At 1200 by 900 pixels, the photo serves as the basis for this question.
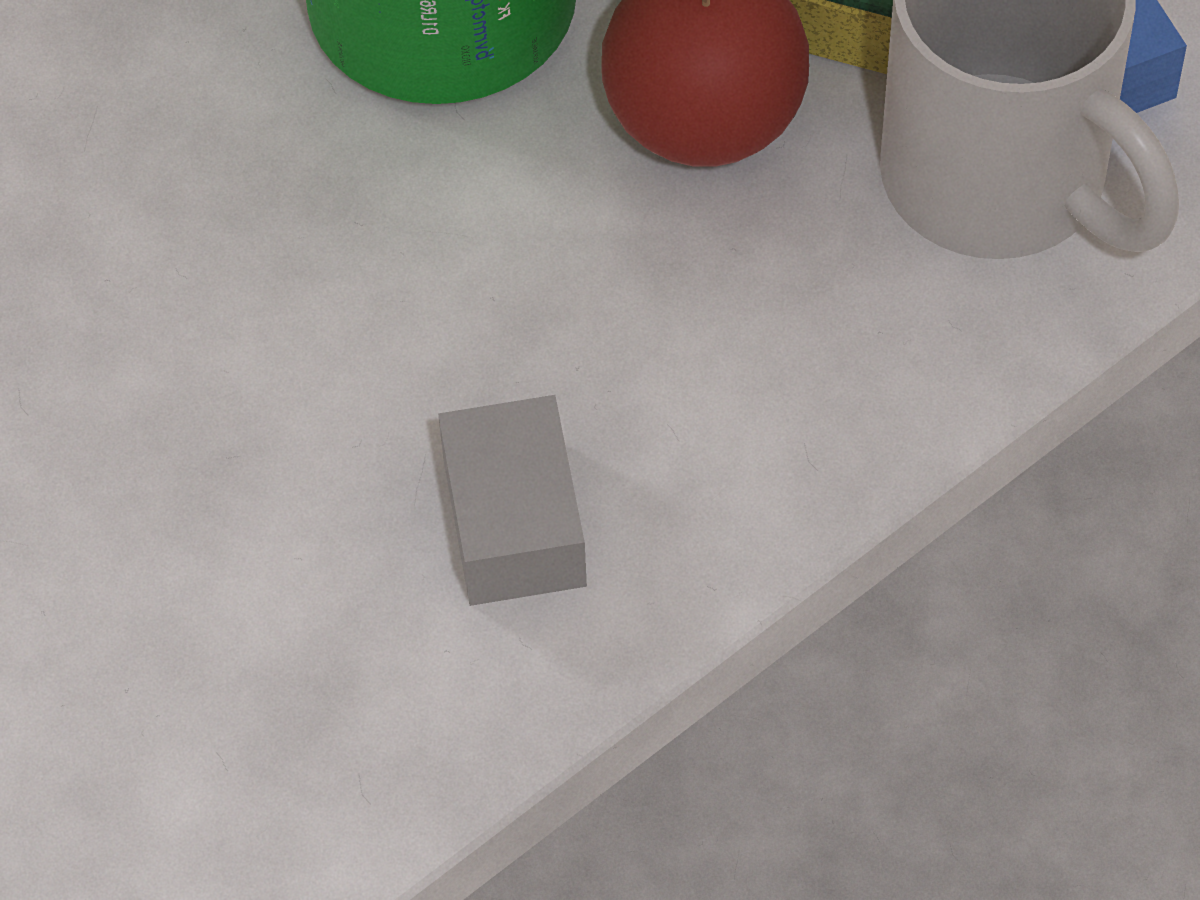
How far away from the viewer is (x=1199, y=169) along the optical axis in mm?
1123

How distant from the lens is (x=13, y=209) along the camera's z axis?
1124 mm

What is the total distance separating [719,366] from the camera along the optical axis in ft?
3.58

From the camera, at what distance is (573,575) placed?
1.04 metres

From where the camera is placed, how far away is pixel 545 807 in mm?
1026

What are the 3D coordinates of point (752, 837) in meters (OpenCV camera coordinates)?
(0.080, 0.204, 1.888)

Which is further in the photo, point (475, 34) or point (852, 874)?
point (852, 874)

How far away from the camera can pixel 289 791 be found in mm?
1021

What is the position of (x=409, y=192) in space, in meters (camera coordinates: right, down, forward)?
(-0.060, -0.081, 1.125)

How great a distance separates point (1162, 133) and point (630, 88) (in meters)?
0.17

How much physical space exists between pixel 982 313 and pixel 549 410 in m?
0.14

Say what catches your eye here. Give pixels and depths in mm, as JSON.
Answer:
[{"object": "mug", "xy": [1016, 138], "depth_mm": 1052}]

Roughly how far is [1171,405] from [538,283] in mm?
973

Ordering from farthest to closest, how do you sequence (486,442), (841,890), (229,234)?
(841,890), (229,234), (486,442)

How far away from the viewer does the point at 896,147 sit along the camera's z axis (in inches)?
43.03

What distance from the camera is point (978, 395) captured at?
108.3cm

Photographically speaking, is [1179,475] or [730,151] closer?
[730,151]

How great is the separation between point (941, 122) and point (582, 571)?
0.17 meters
